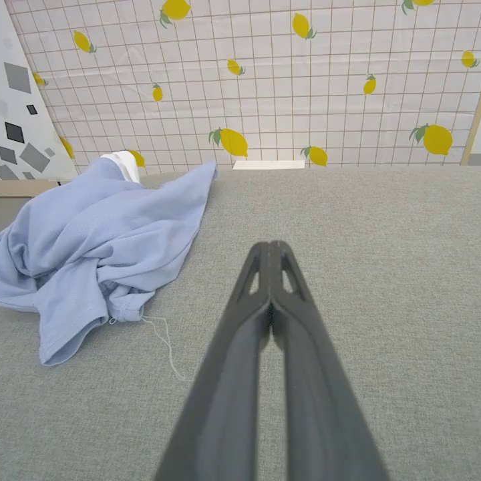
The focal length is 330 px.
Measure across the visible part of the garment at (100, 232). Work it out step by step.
Physical span ≈ 13.6 cm
Endpoints: (60, 186), (153, 292)
Span in pixels = √((153 − 60)² + (292 − 186)²) = 141 px
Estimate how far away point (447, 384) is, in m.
0.214
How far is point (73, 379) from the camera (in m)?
0.245
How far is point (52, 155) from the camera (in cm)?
109.2
